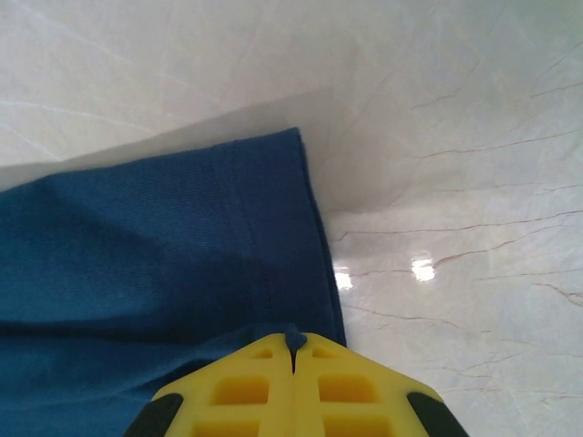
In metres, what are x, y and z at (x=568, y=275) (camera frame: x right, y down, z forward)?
(0.100, 0.020, 0.126)

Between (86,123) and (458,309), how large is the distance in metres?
0.145

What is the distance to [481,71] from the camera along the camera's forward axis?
10.2cm

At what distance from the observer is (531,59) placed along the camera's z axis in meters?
0.101

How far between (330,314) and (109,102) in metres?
0.102

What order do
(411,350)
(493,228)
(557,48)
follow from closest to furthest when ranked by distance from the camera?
(557,48) → (493,228) → (411,350)

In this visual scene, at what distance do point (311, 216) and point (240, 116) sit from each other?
3.9 cm

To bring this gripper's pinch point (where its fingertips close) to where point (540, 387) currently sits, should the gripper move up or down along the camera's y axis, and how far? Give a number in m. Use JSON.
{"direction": "down", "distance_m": 0.034}

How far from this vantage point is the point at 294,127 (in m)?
0.110

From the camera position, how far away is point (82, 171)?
11.7 cm

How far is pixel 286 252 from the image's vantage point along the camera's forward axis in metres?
0.123

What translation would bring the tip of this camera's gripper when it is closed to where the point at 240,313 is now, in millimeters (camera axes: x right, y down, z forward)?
(-19, -1, 39)

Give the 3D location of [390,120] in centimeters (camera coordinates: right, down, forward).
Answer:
(3.1, -3.0, 10.9)

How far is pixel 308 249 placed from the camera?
0.122m

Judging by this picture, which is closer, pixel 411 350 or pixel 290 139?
pixel 290 139

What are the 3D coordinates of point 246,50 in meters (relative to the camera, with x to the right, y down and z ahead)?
(-0.012, -0.049, 0.103)

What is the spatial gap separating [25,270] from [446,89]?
153 mm

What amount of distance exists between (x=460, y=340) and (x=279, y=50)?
12.4cm

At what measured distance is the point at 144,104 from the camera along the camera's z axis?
10.9 cm

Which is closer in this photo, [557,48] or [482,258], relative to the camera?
[557,48]

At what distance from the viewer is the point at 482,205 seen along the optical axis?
0.386ft

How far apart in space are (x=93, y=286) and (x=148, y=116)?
0.212 feet

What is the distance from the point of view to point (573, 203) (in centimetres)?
11.6

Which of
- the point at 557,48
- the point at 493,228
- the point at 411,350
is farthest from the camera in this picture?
the point at 411,350

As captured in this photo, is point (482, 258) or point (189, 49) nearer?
point (189, 49)

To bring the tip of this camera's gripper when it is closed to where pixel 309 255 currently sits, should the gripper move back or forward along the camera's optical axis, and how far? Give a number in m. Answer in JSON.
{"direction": "forward", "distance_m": 0.030}

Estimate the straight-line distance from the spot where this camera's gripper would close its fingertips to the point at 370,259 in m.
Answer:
0.049
